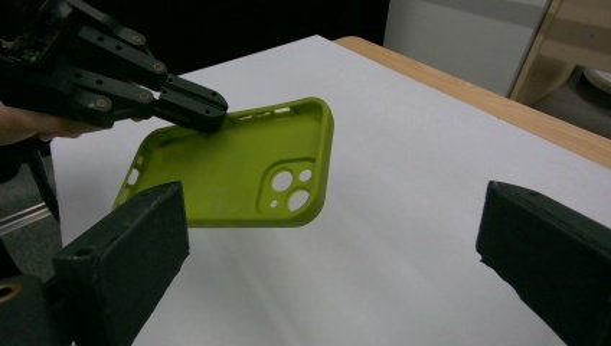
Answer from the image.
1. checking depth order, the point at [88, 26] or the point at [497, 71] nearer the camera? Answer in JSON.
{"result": "point at [88, 26]"}
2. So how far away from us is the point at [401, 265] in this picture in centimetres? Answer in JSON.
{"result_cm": 26}
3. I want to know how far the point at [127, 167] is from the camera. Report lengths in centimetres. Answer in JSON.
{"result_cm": 36}
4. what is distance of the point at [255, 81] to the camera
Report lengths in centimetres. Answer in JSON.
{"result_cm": 52}
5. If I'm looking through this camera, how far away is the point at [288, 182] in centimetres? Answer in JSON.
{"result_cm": 34}
